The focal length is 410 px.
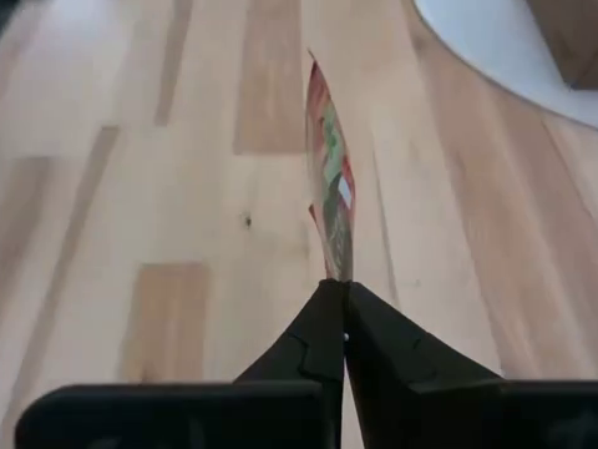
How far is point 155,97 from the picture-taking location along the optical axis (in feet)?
0.914

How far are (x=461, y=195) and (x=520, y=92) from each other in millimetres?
110

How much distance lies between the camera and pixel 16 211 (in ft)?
0.744

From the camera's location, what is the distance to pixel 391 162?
25.1 cm

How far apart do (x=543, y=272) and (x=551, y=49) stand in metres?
0.202

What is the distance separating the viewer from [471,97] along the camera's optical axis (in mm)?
286

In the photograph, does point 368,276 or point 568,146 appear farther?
point 568,146

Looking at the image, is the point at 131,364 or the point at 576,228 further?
the point at 576,228

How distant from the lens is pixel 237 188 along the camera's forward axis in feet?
0.781

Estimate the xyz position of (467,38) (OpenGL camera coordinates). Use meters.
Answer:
(0.136, 0.149, -0.322)

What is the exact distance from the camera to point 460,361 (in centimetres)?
6.4

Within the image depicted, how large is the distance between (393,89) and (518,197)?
0.114 metres

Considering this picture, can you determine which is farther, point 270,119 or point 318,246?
point 270,119

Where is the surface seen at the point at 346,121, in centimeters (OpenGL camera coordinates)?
(3.2, 6.9, -27.0)

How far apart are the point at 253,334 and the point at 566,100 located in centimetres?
27.0

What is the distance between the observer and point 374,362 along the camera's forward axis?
2.90 inches

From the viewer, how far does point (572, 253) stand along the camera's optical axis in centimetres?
21.9

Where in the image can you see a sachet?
[328,175]
